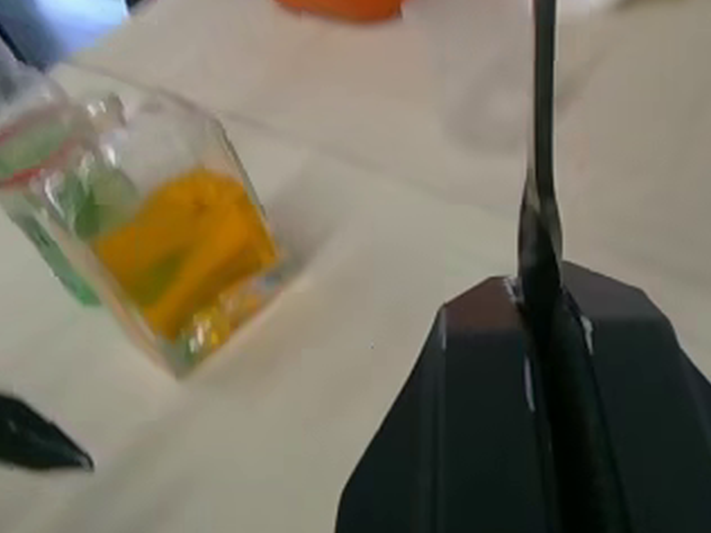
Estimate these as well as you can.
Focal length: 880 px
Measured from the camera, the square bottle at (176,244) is forty-five centimetres away.
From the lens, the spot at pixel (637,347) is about seven centimetres away.
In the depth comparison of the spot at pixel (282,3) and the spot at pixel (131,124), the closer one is the spot at pixel (131,124).
